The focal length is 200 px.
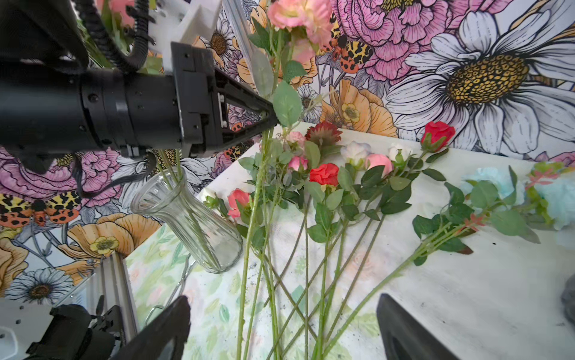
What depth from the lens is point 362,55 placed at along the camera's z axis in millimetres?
476

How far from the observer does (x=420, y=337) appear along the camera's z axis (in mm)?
68

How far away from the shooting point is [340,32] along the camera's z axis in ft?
1.570

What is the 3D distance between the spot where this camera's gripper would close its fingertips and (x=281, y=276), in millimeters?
304

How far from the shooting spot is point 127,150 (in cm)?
15.4

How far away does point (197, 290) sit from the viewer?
0.427m

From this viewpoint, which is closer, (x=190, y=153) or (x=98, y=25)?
(x=98, y=25)

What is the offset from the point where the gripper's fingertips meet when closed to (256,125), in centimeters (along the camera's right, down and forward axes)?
(-2.6, -10.9, 10.4)

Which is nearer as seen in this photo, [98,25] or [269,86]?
[98,25]

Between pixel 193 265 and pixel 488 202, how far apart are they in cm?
57.0

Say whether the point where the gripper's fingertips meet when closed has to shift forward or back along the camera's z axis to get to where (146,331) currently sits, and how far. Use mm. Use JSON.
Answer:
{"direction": "back", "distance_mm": 24}

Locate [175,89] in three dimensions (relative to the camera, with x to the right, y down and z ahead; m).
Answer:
(-0.081, -0.069, 0.151)

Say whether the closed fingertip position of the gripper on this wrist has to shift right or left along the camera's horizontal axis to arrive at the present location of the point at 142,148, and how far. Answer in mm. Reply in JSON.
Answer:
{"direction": "left", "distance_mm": 112}

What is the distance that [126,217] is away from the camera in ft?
2.016

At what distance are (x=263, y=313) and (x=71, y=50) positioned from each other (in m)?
0.375

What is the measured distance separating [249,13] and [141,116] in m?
0.669

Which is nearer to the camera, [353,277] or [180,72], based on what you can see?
[180,72]

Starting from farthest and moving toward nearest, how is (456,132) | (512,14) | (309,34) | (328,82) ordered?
(328,82), (456,132), (512,14), (309,34)

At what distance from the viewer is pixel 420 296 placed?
11.58 inches

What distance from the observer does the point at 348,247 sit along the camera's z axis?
0.377 m

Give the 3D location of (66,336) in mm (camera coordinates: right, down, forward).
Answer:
(-326, 207, 302)

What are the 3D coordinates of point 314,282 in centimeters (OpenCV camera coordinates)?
(5.8, 15.5, 35.5)

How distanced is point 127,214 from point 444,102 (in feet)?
2.857

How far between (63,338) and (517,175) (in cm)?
79.5

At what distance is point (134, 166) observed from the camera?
1.926ft

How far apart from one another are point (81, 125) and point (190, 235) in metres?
0.262

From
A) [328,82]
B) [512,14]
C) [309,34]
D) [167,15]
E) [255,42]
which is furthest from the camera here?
[328,82]
